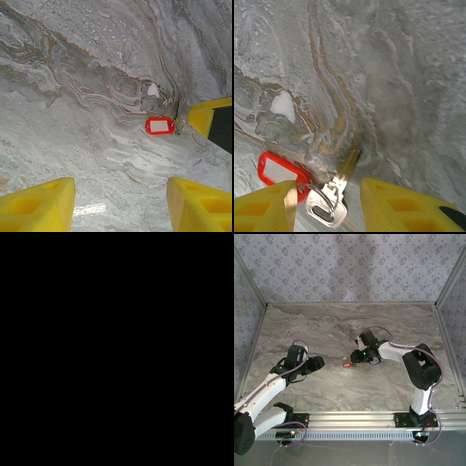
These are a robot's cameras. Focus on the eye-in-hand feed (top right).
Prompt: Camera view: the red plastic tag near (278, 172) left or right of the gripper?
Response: Left.

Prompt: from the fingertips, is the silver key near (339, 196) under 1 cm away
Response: No.

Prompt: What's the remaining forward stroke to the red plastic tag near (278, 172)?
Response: 3.2 cm.

